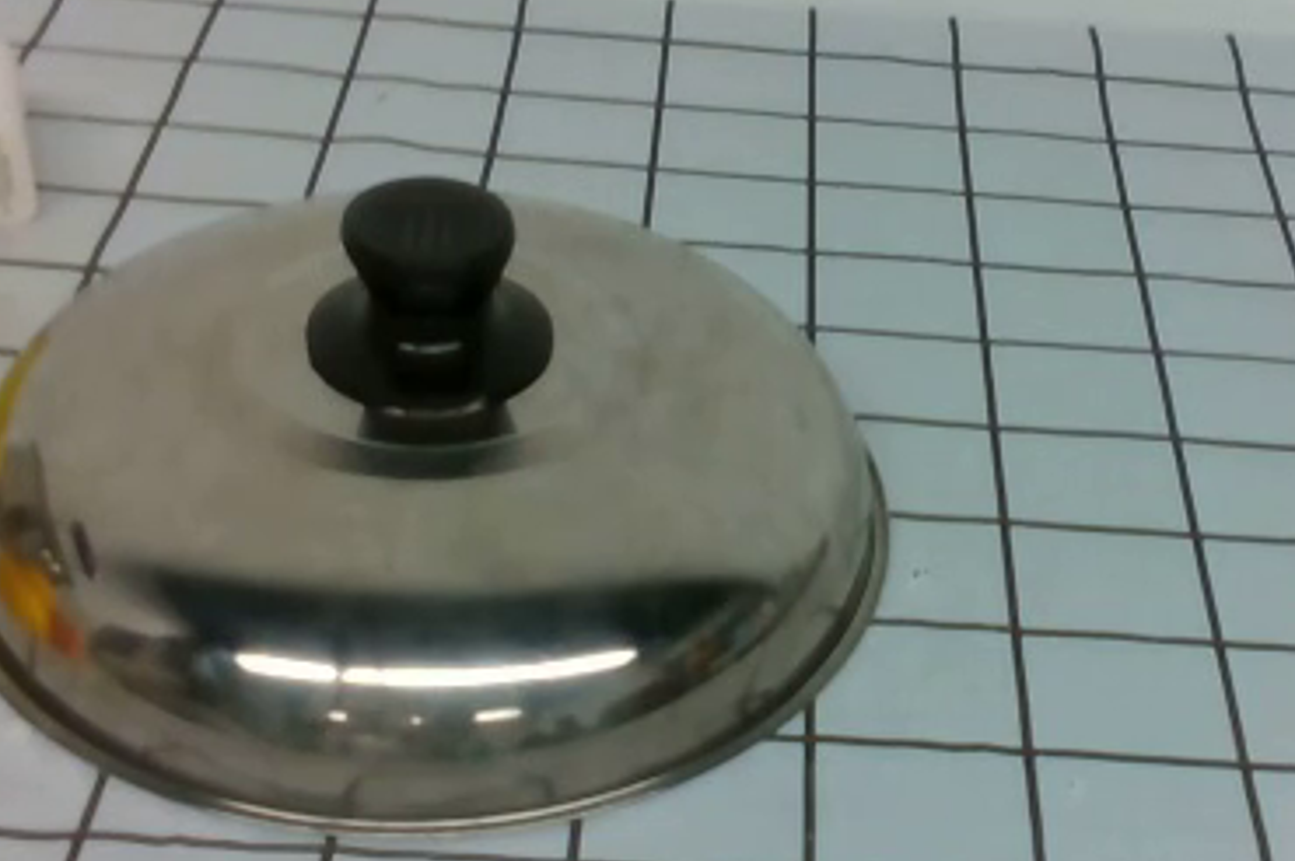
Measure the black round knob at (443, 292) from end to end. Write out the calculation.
True size ~ 5.6 cm
Opposite edges: (399, 431), (477, 188)
Apparent size = sqrt((477 - 399)**2 + (431 - 188)**2) = 255 px
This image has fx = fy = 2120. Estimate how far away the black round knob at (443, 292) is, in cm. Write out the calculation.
Distance from the camera = focal length * true size / apparent size = 2120 * 5.6 / 255 = 46.6 cm
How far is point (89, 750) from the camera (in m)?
0.442
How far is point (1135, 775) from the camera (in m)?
0.481
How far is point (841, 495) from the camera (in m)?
0.503
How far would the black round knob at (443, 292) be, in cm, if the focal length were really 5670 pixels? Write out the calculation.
Distance from the camera = focal length * true size / apparent size = 5670 * 5.6 / 255 = 124.5 cm
